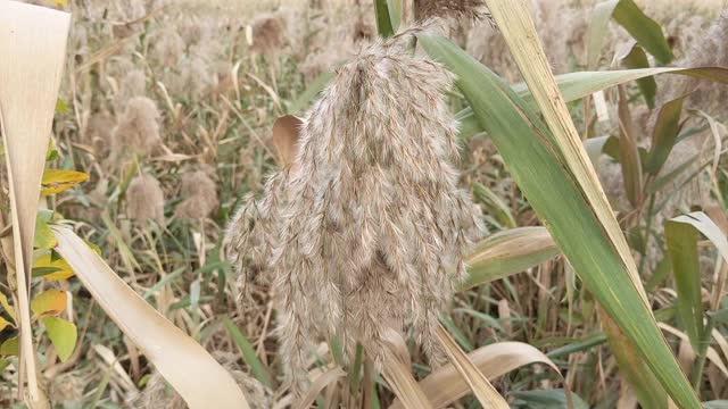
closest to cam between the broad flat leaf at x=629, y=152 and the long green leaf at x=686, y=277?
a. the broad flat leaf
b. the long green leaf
b.
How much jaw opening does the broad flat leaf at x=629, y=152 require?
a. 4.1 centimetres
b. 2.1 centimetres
b.
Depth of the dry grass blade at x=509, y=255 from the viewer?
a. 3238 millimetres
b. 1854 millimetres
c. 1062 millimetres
c.
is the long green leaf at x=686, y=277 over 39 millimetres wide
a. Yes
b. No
b.
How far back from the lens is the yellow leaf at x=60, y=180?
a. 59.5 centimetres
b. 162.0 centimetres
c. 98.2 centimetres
c.
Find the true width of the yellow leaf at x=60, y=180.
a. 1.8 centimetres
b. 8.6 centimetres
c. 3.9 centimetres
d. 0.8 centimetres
a.
